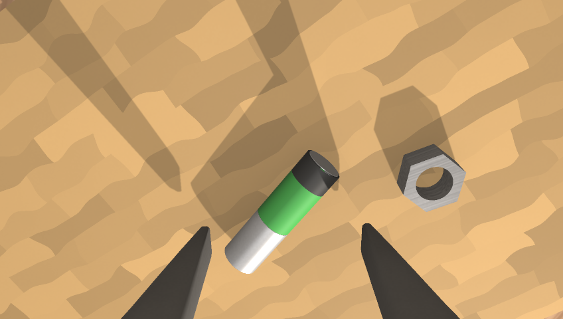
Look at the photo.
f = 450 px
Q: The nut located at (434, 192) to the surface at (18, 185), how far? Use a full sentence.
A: A string stretched from the nut located at (434, 192) to the surface at (18, 185) would measure 6 inches.
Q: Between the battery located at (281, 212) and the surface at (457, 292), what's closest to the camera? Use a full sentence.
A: Checking the battery located at (281, 212) against the surface at (457, 292), the one with less depth is the battery located at (281, 212).
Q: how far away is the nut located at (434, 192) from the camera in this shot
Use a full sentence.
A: The distance between the lens and the nut located at (434, 192) is 6 inches.
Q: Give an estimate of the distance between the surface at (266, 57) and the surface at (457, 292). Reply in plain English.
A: Straight-line distance, the surface at (266, 57) to the surface at (457, 292): 5 inches.
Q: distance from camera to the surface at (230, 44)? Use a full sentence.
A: The distance between the lens and the surface at (230, 44) is 6 inches.
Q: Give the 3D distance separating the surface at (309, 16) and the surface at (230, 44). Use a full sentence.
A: As the crow flies, the surface at (309, 16) to the surface at (230, 44) is 1 inch.
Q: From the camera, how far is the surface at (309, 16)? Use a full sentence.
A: The surface at (309, 16) has a depth from the camera of 6 inches.
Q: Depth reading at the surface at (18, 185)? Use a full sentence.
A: Measured from the camera, the surface at (18, 185) is 7 inches away.
